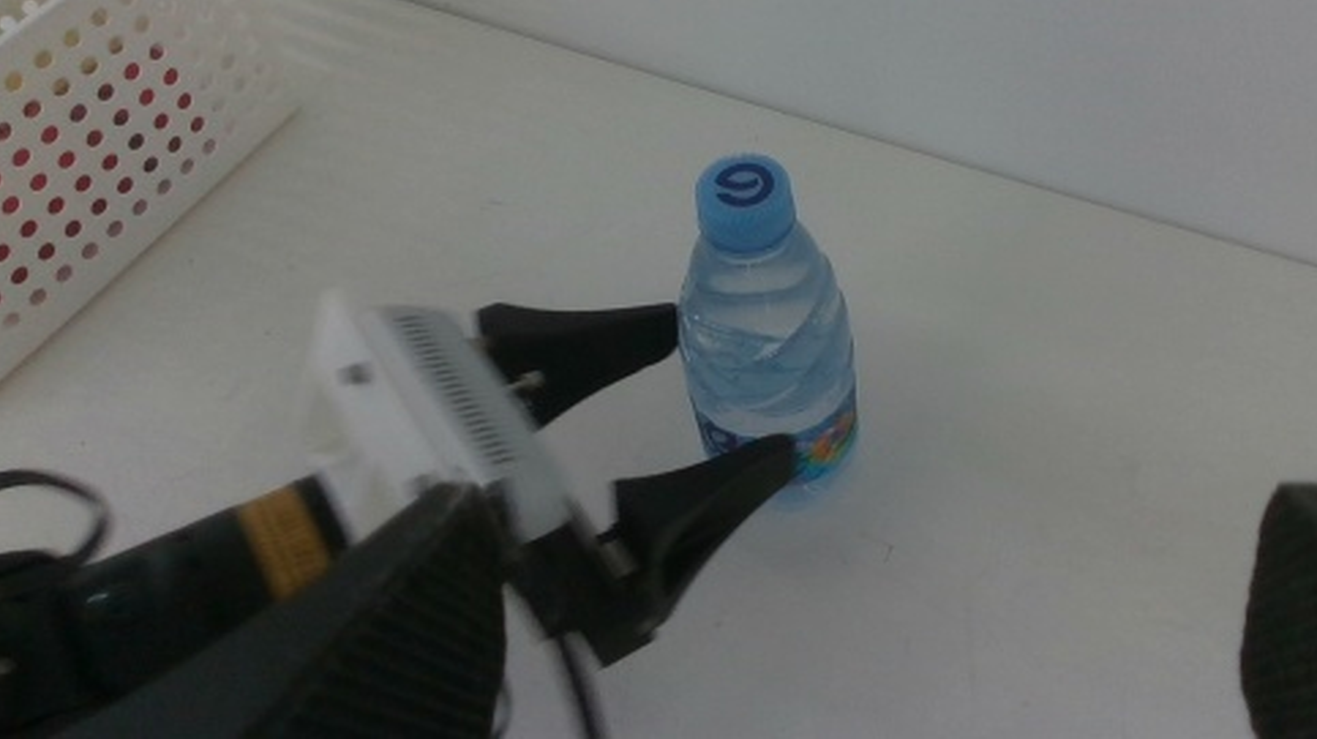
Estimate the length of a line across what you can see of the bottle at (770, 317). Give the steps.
True size ≈ 5.8 cm
Opposite edges: (681, 322), (847, 313)
Apparent size = √((847 − 681)² + (322 − 313)²) = 166 px
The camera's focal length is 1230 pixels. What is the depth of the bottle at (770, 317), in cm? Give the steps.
Distance from the camera = focal length × true size / apparent size = 1230 × 5.8 / 166 = 43.0 cm
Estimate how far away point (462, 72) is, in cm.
69.0
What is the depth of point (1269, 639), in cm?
11.3
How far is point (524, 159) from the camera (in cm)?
64.1
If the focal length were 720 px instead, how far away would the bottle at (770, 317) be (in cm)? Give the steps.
Distance from the camera = focal length × true size / apparent size = 720 × 5.8 / 166 = 25.2 cm
